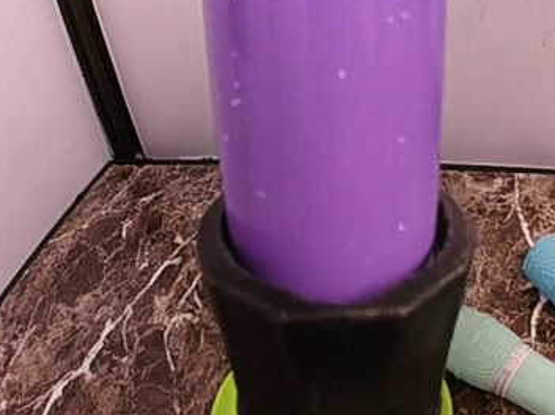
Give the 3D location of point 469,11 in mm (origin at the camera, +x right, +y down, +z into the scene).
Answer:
(180, -192, 476)

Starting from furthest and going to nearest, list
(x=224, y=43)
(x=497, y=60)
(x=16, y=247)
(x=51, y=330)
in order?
(x=16, y=247) → (x=497, y=60) → (x=51, y=330) → (x=224, y=43)

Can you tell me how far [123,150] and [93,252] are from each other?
0.22m

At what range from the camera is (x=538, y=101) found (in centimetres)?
50.6

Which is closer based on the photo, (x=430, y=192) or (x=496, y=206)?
(x=430, y=192)

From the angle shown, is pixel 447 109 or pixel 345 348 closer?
pixel 345 348

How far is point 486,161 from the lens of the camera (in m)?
0.57

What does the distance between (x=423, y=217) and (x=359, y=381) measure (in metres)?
0.02

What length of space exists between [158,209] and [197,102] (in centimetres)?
17.0

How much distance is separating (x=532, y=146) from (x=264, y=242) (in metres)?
0.55

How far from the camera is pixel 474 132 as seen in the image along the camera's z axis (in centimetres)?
55.4

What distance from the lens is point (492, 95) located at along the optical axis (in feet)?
1.71

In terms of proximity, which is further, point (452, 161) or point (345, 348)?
point (452, 161)

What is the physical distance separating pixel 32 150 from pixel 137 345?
0.944 feet

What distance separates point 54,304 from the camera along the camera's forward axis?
0.47 m

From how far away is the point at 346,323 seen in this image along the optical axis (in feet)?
0.21

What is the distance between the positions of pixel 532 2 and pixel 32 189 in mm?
557

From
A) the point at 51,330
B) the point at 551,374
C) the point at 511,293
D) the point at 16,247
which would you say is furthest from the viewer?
the point at 16,247

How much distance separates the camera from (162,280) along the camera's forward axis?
46.6cm

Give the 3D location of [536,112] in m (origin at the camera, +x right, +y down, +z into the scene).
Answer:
(0.268, -0.103, 0.514)

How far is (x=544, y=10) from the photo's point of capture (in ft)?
1.47

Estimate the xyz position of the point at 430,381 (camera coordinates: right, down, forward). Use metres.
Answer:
(0.022, 0.025, 0.073)

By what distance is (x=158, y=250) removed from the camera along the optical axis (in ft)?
1.65
